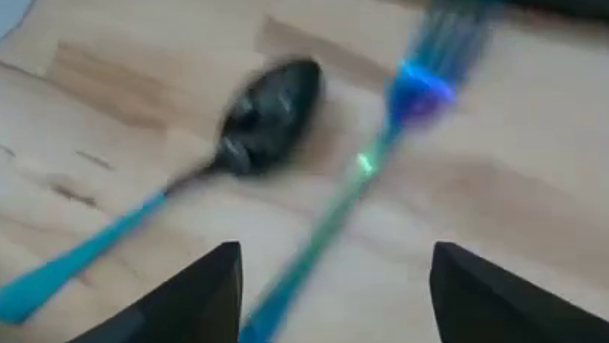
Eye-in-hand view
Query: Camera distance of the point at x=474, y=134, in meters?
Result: 0.203 m
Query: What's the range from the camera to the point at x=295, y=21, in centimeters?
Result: 24.2 cm
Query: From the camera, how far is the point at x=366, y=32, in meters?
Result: 0.229 m
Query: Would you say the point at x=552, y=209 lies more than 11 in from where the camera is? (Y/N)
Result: N
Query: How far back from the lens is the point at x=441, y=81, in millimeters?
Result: 208 mm
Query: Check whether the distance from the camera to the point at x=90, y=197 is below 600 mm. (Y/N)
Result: Y
